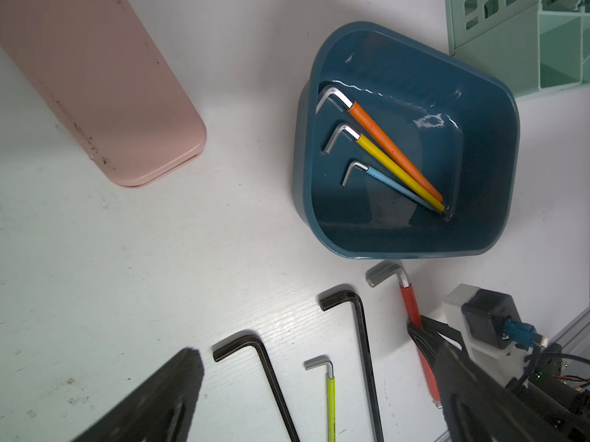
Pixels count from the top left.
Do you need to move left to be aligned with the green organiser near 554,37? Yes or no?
No.
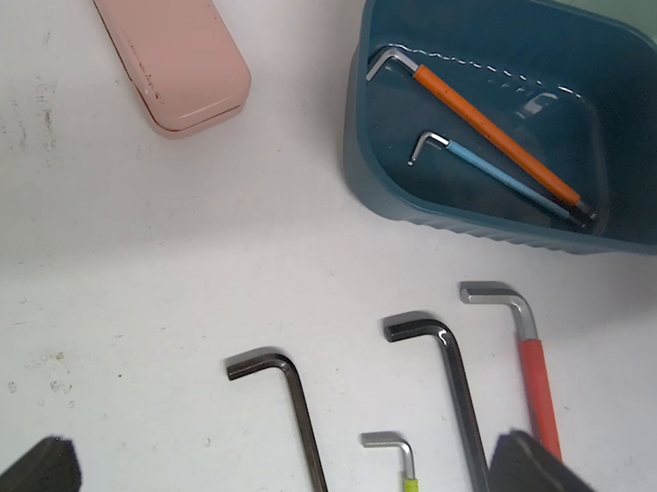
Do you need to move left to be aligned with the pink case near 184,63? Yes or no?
Yes.
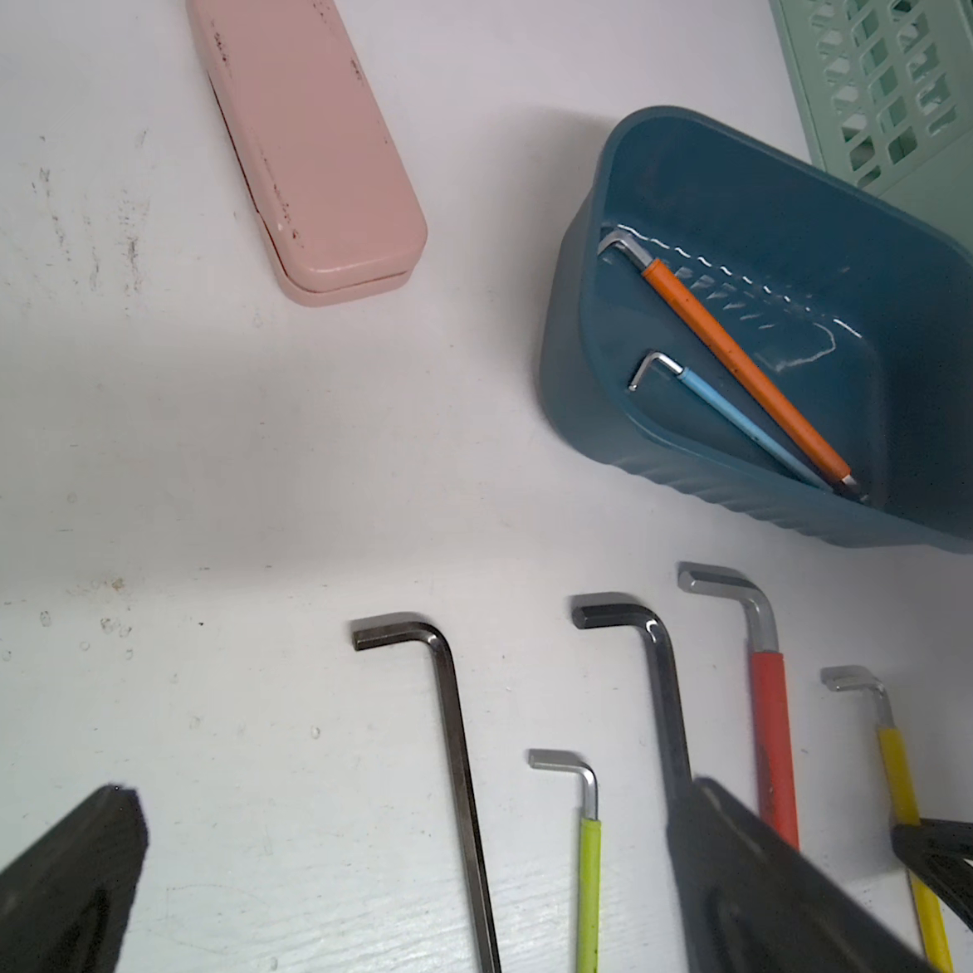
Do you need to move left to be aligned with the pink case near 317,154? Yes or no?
Yes.
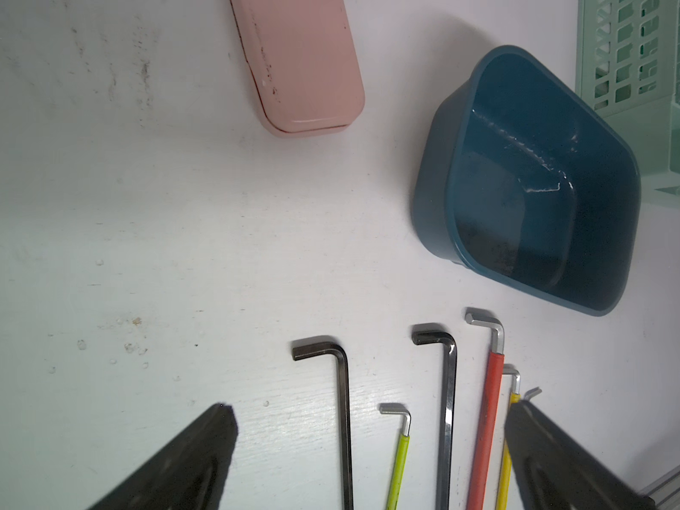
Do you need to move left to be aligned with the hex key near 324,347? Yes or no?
Yes.
